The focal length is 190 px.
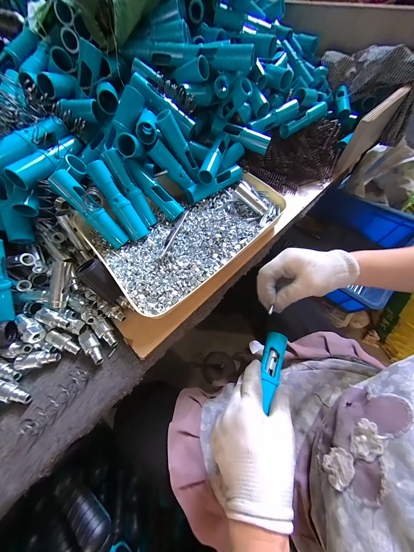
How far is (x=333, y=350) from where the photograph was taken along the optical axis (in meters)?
0.386

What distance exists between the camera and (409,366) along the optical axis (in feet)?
0.677

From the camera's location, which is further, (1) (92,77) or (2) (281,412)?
(1) (92,77)

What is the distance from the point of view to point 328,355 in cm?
38.0

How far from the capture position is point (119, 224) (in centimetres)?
30.1

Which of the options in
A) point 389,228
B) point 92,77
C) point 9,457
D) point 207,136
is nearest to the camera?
point 9,457

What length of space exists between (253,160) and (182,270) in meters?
0.297

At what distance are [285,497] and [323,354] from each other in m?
0.275

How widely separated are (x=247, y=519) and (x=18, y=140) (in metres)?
0.508

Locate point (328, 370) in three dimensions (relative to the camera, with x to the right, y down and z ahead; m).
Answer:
(0.230, 0.178, 0.355)

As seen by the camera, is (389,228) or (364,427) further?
(389,228)

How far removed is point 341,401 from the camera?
24.9cm

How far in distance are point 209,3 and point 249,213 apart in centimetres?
42.0

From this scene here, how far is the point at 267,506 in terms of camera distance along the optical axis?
16.5 cm

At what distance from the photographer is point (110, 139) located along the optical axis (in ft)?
1.000

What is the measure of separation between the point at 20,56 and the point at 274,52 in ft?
1.612

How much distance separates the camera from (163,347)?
28.3cm

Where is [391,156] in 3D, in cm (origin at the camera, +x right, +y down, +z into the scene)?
(66.0, -42.9, 67.3)

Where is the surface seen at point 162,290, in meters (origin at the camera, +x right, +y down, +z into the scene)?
(-0.063, 0.020, 0.266)

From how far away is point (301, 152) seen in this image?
16.59 inches

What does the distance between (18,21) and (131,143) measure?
36.6cm

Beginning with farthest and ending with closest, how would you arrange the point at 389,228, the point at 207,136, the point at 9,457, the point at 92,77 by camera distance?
the point at 389,228 > the point at 207,136 > the point at 92,77 > the point at 9,457
